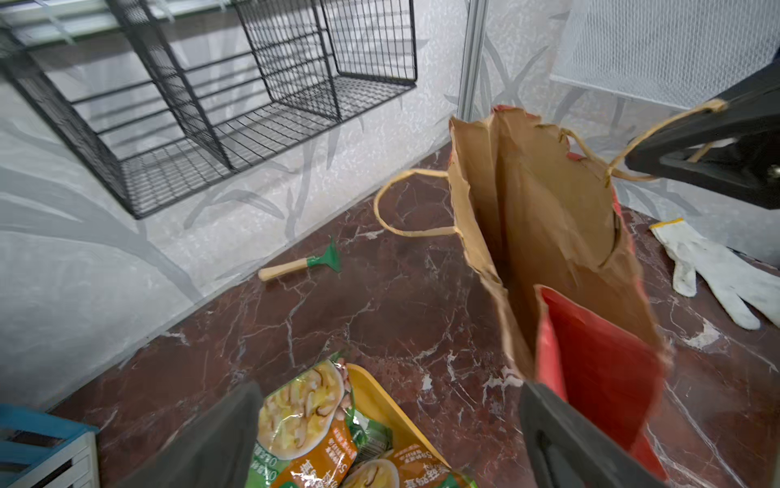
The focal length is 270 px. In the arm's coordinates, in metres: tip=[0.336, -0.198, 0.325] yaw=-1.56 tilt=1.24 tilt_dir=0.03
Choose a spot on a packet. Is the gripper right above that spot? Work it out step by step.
Packet: at (407, 468)
Spot straight below the gripper: (403, 477)
Gap right in the picture ~ 0.005 m
Gap up in the picture ~ 0.006 m
Picture right, in the arm's axes = (cos(yaw), sin(yaw)) = (cos(-1.56), sin(-1.56)) = (0.011, -1.000)
Picture up, in the arm's axes = (-sin(yaw), cos(yaw)) = (1.000, 0.011)
Move = gap right * picture right + gap up * picture up = 0.005 * (0.011, -1.000) + 0.006 * (1.000, 0.011) = (0.006, -0.005) m
Goal = tip + move = (0.336, -0.198) + (0.006, -0.005) = (0.342, -0.203) m
Distance to move = sqrt(0.006**2 + (-0.005)**2) = 0.008 m
Lined up (within 0.02 m)? 0.008 < 0.02, so yes
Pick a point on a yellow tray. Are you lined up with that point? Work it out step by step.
Yellow tray: at (375, 402)
Spot straight below the gripper: (403, 477)
Gap right in the picture ~ -0.034 m
Gap up in the picture ~ 0.077 m
Picture right, in the arm's axes = (cos(yaw), sin(yaw)) = (cos(-1.56), sin(-1.56)) = (0.011, -1.000)
Picture up, in the arm's axes = (-sin(yaw), cos(yaw)) = (1.000, 0.011)
Move = gap right * picture right + gap up * picture up = -0.034 * (0.011, -1.000) + 0.077 * (1.000, 0.011) = (0.077, 0.035) m
Goal = tip + move = (0.336, -0.198) + (0.077, 0.035) = (0.413, -0.163) m
Distance to move = sqrt(0.077**2 + 0.035**2) = 0.085 m
Lined up (within 0.02 m)? 0.085 >= 0.02, so no
